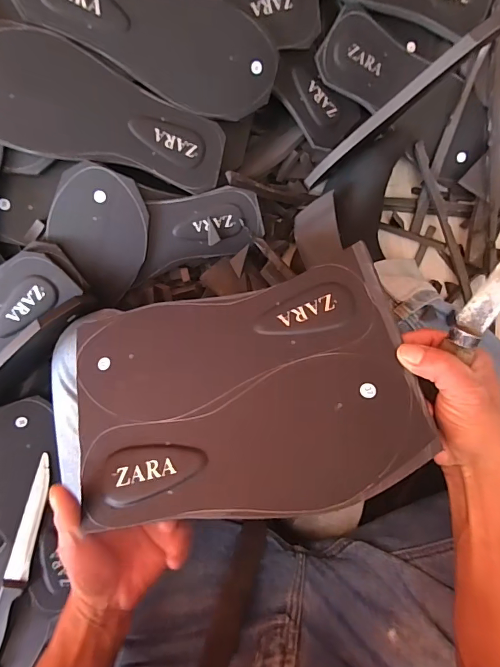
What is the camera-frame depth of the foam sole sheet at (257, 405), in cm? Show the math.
Edges: (80, 492), (423, 395)
Real size across the view ~ 27.3 cm
Apparent size = sqrt((423 - 80)**2 + (492 - 395)**2) = 356 px
Focal length ~ 390 px
Depth = focal length * real size / apparent size = 390 * 27.3 / 356 = 29.9 cm
